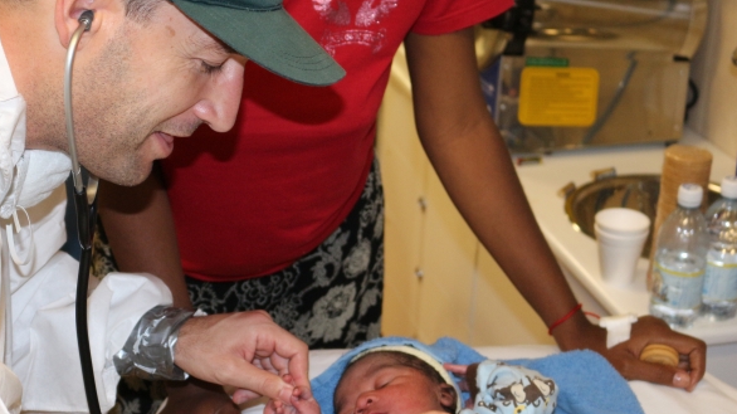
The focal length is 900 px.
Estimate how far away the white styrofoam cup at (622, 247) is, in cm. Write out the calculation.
Endpoints: (621, 207), (621, 287)
True size ≈ 14.7 cm
Apparent size = 287 − 207 = 80 px
Distance from the camera = focal length × true size ÷ apparent size = 900 × 14.7 ÷ 80 = 165.4 cm
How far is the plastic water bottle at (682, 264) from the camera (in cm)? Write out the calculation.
Endpoints: (690, 183), (671, 327)
True size ≈ 25.1 cm
Apparent size = √((690 − 671)² + (327 − 183)²) = 145 px
Distance from the camera = focal length × true size ÷ apparent size = 900 × 25.1 ÷ 145 = 155.8 cm
